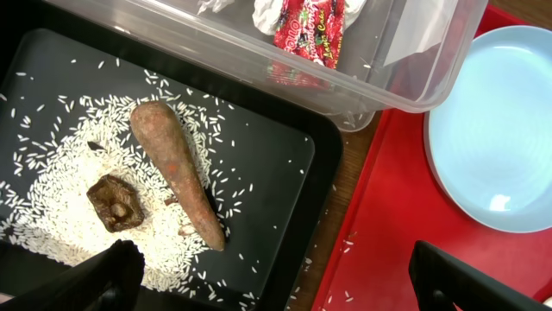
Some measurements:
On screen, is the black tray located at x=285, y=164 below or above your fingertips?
above
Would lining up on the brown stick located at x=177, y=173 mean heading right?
no
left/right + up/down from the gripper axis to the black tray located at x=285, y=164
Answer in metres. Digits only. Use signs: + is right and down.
[0.008, 0.040]
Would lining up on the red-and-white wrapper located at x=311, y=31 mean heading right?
yes
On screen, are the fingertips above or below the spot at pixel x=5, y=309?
above
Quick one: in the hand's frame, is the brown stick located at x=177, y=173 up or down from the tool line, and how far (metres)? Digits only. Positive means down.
0.028
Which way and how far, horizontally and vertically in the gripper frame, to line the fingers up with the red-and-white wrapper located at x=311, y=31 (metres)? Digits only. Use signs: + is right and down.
[0.028, -0.064]
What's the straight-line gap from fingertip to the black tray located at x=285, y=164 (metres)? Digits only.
0.148
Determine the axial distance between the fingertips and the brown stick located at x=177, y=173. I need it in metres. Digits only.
0.107
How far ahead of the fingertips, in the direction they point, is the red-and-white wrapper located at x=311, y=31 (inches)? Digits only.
6.5
